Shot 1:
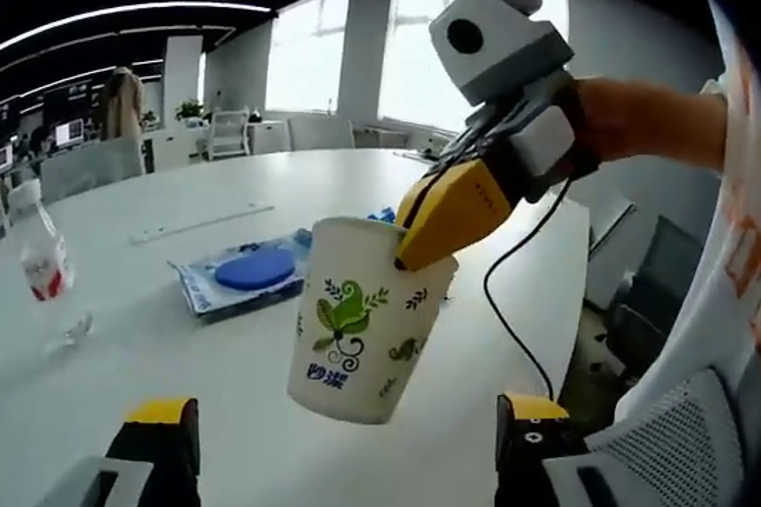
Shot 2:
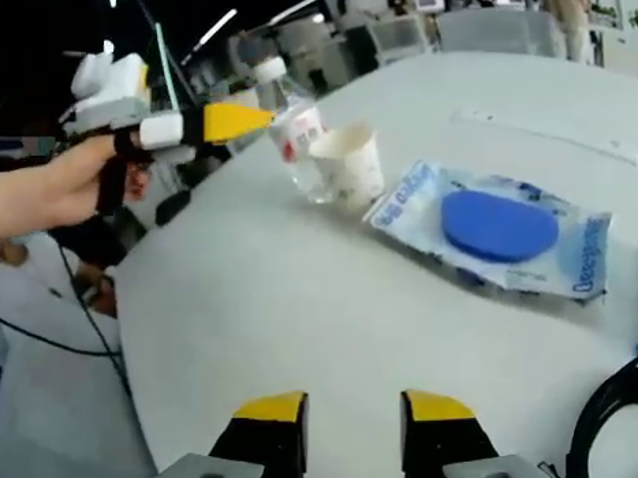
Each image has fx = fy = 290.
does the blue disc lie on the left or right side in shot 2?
right
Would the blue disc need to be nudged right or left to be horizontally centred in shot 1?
right
